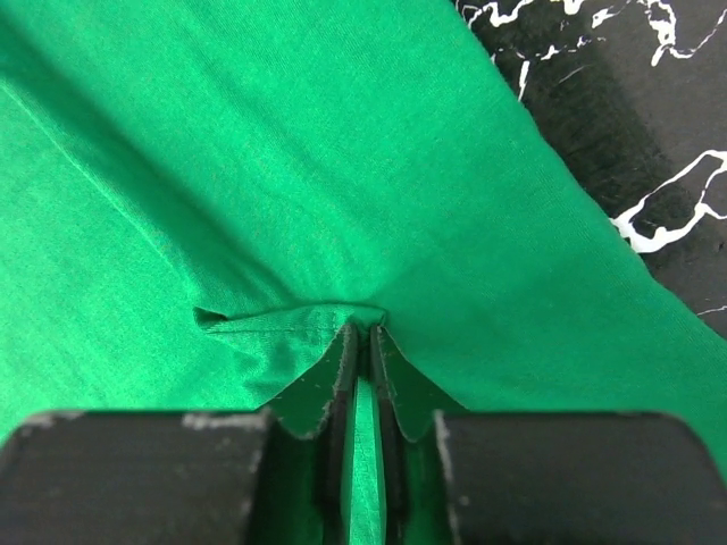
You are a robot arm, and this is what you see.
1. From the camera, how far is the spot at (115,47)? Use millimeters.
143
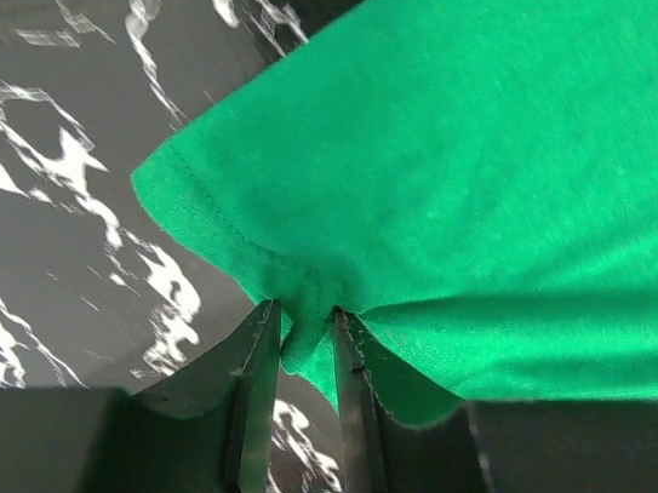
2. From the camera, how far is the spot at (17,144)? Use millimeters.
147
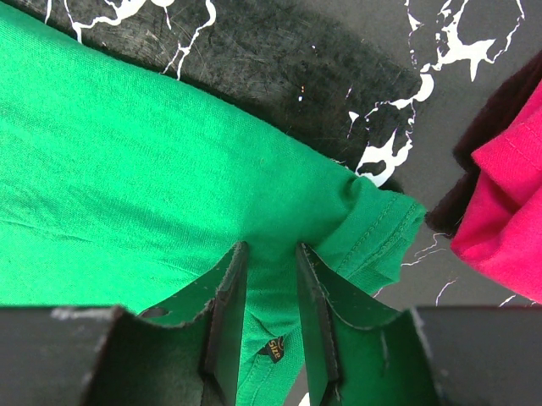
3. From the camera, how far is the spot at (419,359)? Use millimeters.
33
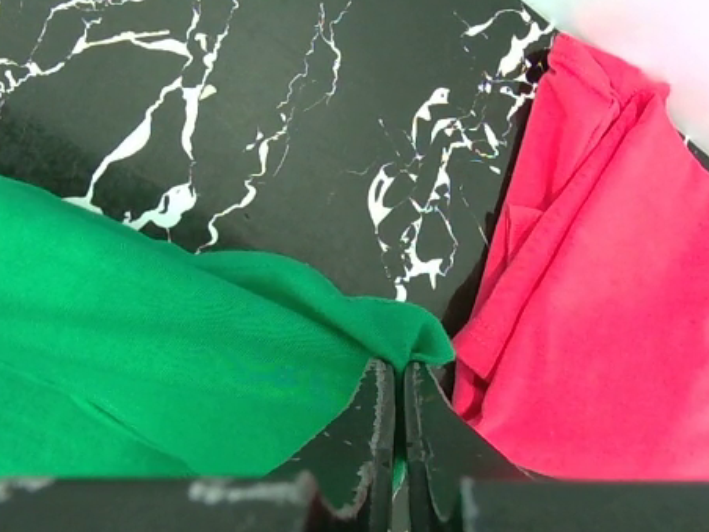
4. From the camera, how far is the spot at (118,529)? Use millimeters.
33
